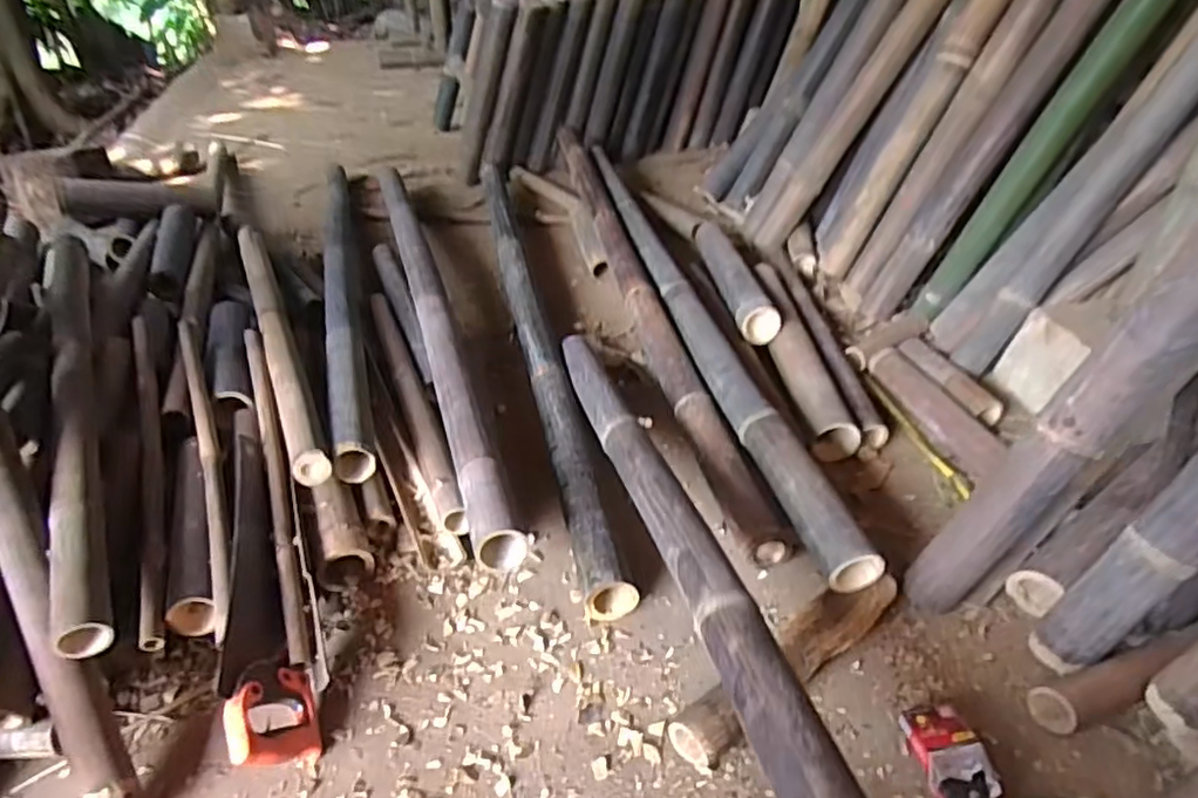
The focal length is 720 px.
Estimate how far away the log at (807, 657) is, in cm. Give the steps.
Edges: (680, 757), (889, 573)
Actual size ≈ 33.3 cm
Apparent size = sqrt((889 - 680)^2 + (757 - 573)^2) = 278 px
Depth = focal length * actual size / apparent size = 720 * 33.3 / 278 = 86.2 cm
